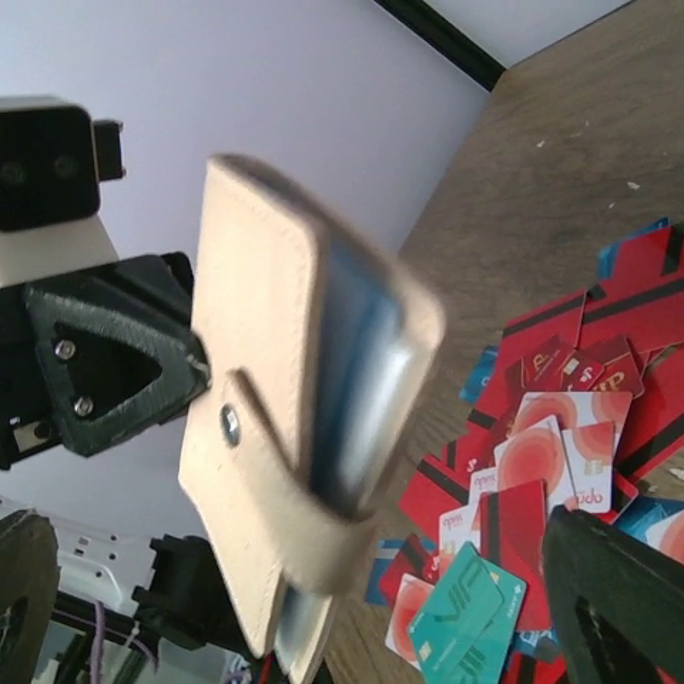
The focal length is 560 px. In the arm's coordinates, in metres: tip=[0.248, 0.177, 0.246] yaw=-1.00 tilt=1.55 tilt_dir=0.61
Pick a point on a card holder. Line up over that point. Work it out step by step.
Card holder: pixel (275, 537)
Going straight down, the gripper lands at: (317, 551)
Offset right in the picture ~ -0.010 m
Offset up in the picture ~ 0.009 m
Picture right, in the arm's axes = (cos(yaw), sin(yaw)) = (cos(-1.00), sin(-1.00)) = (0.540, -0.841)
Picture up, in the arm's axes = (-sin(yaw), cos(yaw)) = (0.841, 0.540)
Move = offset right * picture right + offset up * picture up = -0.010 * (0.540, -0.841) + 0.009 * (0.841, 0.540) = (0.002, 0.013) m
Goal = tip + move = (0.248, 0.177) + (0.002, 0.013) = (0.250, 0.190) m
Distance to move = sqrt(0.002**2 + 0.013**2) = 0.013 m
Lined up already (within 0.02 m)? 0.013 < 0.02, so yes
